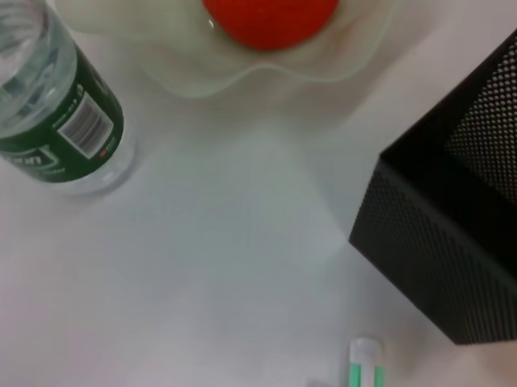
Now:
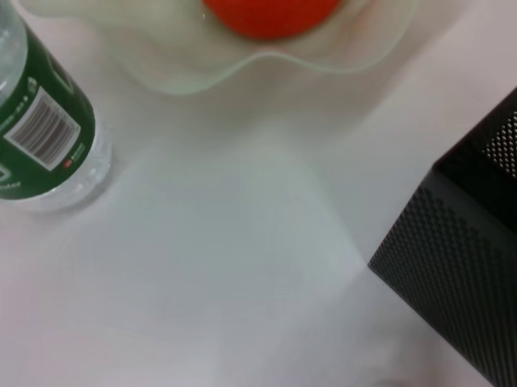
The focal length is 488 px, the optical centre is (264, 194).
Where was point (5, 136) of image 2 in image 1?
[58, 130]
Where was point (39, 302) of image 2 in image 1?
[74, 269]
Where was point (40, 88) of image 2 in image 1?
[85, 92]
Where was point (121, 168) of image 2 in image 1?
[142, 159]
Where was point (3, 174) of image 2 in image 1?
[53, 161]
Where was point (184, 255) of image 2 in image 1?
[195, 232]
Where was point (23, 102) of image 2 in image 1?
[73, 104]
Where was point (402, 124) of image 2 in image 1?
[379, 124]
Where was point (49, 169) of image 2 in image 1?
[88, 158]
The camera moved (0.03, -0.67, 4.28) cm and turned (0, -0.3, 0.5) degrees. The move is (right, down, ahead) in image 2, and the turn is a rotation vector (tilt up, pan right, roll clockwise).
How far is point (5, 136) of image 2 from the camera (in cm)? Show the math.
In image 1: (58, 130)
Lens distortion: small
With the camera's turn undone = (58, 130) rotated by (0, 0.3, -0.5) degrees = (60, 132)
Shift in x = 60 - 5 = 55 px
Pixels from centre = 60 - 264 = -204 px
Depth = (focal length × move right - pixels from centre × move ahead) / shift = (488 × 0.03 - (-204) × 4.28) / 55 = (14.64 - (-873.12)) / 55 = 887.76 / 55 = 16.1 cm
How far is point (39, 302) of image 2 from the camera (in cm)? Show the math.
In image 1: (74, 269)
Lens distortion: small
With the camera's turn undone = (74, 269) rotated by (0, 0.3, -0.5) degrees = (78, 270)
Shift in x = 78 - 39 = 39 px
Pixels from centre = 78 - 264 = -186 px
Depth = (focal length × move right - pixels from centre × move ahead) / shift = (488 × 0.03 - (-186) × 4.28) / 39 = (14.64 - (-796.08)) / 39 = 810.72 / 39 = 20.8 cm
